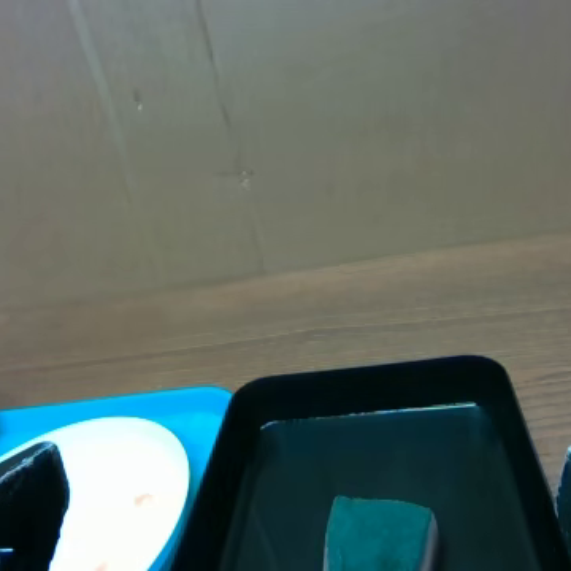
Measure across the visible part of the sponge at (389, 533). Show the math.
True span ≈ 5.5 cm
Edge pixels: (325, 533), (436, 533)
Apparent span = 436 − 325 = 111 px
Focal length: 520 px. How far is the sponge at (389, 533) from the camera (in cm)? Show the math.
Depth = focal length × true span ÷ apparent span = 520 × 5.5 ÷ 111 = 25.8 cm
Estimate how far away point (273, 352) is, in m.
0.481
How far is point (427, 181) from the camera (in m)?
0.579
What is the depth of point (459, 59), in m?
0.524
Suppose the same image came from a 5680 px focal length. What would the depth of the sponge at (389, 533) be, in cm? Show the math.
Depth = focal length × true span ÷ apparent span = 5680 × 5.5 ÷ 111 = 281.4 cm
